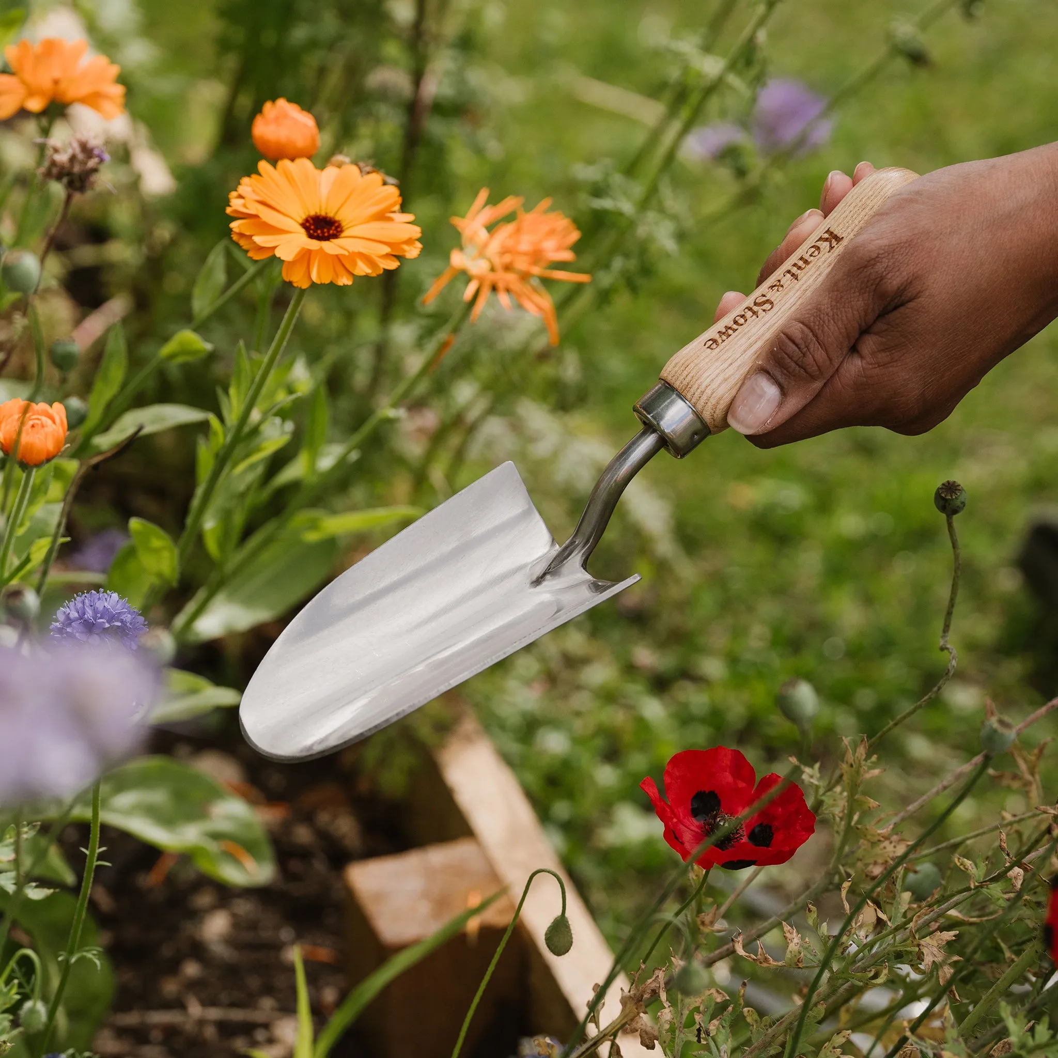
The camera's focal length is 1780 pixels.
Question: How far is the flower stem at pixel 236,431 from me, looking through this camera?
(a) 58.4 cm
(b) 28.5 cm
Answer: a

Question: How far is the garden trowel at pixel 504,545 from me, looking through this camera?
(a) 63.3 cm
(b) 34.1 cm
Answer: a

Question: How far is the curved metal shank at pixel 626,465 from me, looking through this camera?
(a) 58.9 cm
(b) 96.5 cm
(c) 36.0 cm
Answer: a

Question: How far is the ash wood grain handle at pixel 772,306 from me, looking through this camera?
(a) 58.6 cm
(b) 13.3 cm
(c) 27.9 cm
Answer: a

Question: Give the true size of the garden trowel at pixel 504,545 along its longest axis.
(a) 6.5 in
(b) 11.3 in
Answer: b

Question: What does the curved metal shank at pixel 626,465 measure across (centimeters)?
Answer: 0.9 cm

